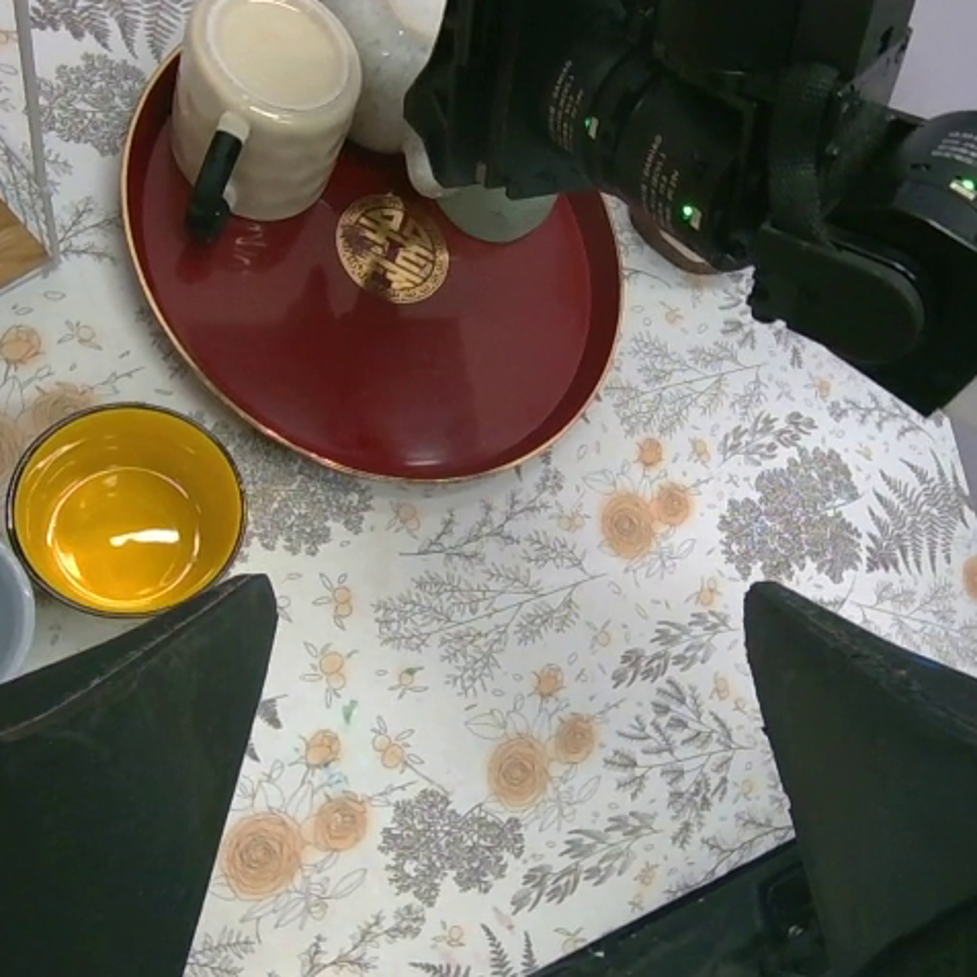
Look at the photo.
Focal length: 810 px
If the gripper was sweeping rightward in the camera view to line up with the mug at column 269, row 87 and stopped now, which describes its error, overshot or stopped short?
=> overshot
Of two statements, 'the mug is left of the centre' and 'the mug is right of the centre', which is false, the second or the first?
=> the second
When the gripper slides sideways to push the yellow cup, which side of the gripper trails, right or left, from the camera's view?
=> right
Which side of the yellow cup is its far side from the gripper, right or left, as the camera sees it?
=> left
